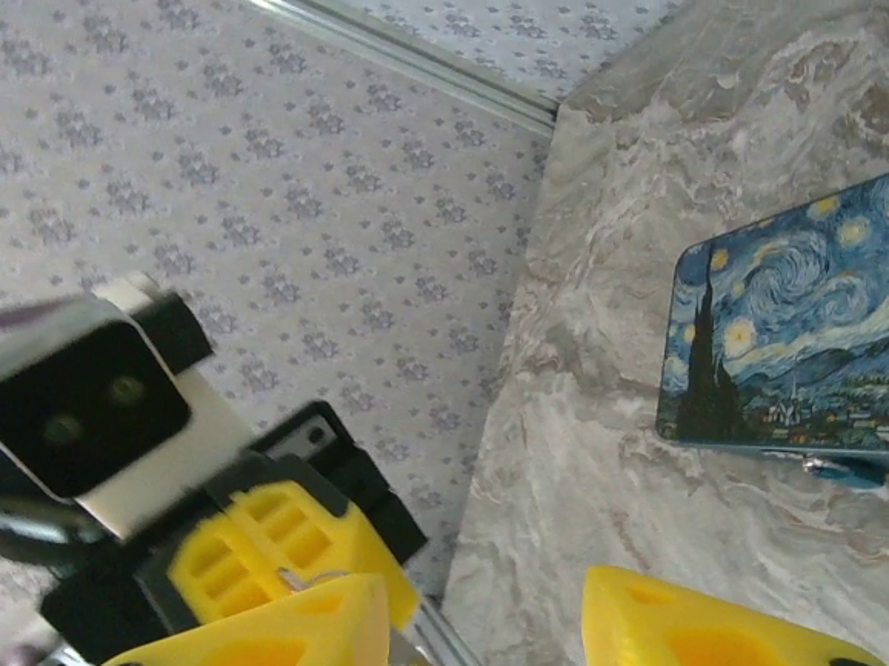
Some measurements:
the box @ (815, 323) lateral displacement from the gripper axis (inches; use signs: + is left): -6
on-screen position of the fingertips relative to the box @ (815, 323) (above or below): below
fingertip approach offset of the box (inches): 8
